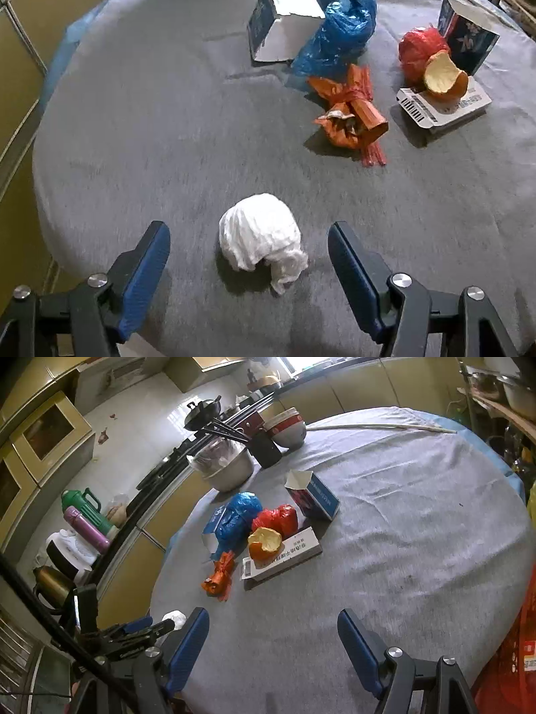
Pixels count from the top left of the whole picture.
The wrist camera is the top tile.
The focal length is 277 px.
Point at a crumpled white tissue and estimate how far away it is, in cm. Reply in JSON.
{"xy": [261, 240], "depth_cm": 12.6}
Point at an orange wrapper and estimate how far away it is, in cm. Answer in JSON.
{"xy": [350, 111], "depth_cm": 19.0}
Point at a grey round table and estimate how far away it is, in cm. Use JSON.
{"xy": [158, 115], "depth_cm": 22.4}
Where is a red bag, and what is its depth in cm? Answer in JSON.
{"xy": [421, 51], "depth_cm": 19.6}
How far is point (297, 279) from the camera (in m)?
0.148
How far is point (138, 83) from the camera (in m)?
0.248
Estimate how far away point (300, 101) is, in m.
0.221
